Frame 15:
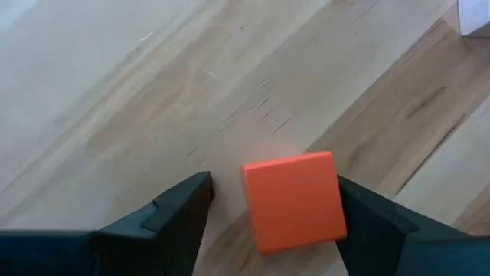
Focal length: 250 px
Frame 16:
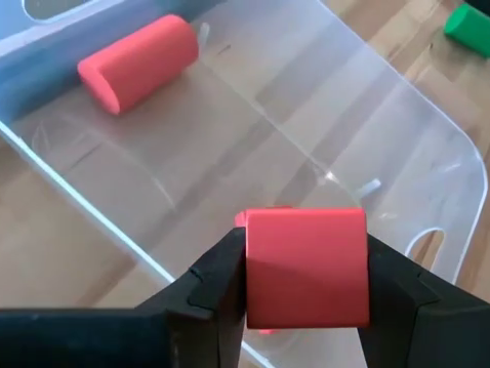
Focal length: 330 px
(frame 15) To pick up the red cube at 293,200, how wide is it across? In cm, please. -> The red cube at 293,200 has a width of 2.9 centimetres.
